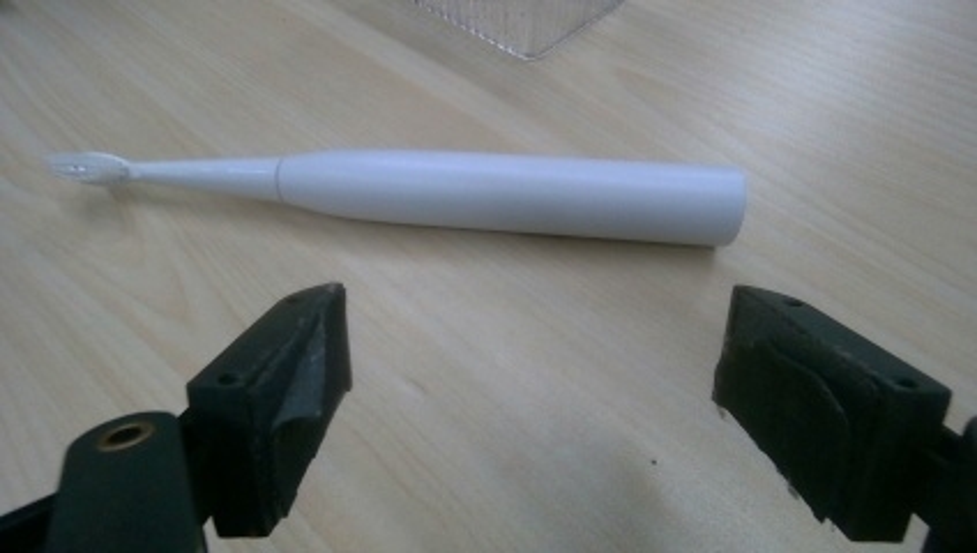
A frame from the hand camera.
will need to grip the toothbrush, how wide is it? ~0.024 m
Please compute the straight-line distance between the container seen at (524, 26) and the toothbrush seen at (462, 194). ~0.099 m
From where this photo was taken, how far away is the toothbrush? ~0.162 m
